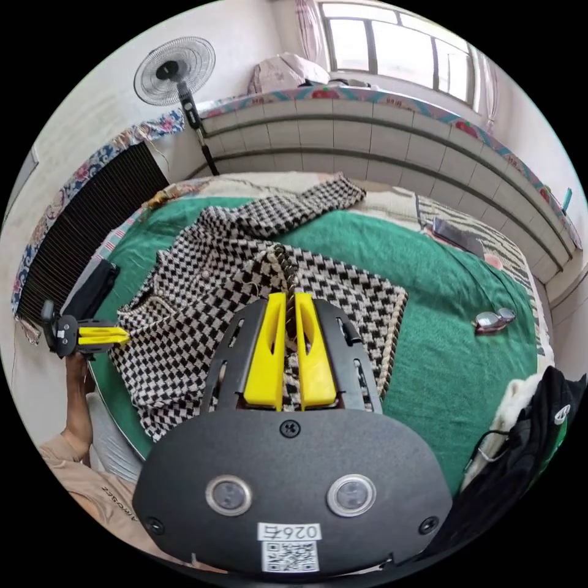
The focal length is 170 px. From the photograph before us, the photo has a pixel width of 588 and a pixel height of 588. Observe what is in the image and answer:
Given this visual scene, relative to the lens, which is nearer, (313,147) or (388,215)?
(388,215)

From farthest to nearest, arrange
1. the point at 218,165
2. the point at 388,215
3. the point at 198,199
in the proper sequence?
1. the point at 218,165
2. the point at 198,199
3. the point at 388,215

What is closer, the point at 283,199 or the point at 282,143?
the point at 283,199

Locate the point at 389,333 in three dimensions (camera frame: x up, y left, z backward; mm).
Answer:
(-55, -149, -247)

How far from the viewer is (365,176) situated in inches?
36.15

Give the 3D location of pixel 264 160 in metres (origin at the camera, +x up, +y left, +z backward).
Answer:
(1.051, 0.235, -1.046)

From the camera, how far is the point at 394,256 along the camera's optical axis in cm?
32.2

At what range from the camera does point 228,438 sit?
0.041 metres

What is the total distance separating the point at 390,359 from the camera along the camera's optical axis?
227mm

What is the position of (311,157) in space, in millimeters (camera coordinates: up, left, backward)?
(964, -106, -937)

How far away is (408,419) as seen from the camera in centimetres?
20.3

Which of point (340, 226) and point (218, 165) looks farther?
point (218, 165)

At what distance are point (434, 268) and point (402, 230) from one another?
0.121 metres

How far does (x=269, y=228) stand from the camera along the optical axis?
370 mm

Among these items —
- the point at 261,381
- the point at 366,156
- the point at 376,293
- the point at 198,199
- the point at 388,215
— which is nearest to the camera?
the point at 261,381

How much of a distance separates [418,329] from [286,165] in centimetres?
132.8

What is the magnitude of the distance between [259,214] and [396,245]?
0.341m

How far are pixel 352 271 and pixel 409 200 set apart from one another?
1.248ft

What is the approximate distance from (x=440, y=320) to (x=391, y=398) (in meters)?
0.181

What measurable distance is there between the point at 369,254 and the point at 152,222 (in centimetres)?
88.1

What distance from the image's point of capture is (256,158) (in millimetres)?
1045

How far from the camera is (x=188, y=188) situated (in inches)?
25.70

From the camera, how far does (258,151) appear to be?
0.993m
